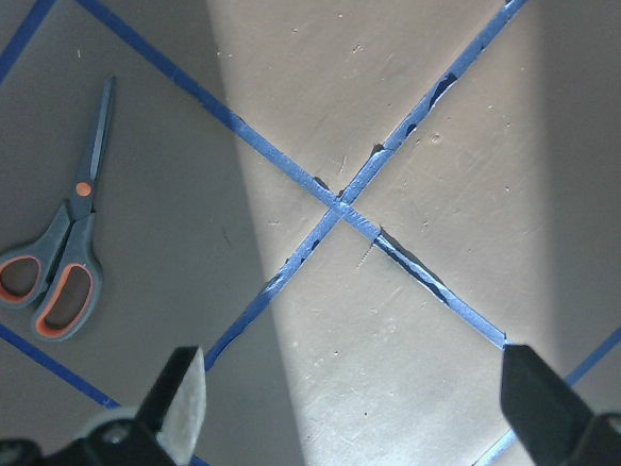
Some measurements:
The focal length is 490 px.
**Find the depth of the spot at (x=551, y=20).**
The camera is 33.0 cm from the spot at (x=551, y=20).

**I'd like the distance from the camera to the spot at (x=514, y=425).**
The camera is 12.7 cm from the spot at (x=514, y=425).

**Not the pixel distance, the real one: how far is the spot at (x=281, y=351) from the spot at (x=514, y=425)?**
approx 25.5 cm

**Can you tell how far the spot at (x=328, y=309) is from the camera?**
36.5 cm, roughly.

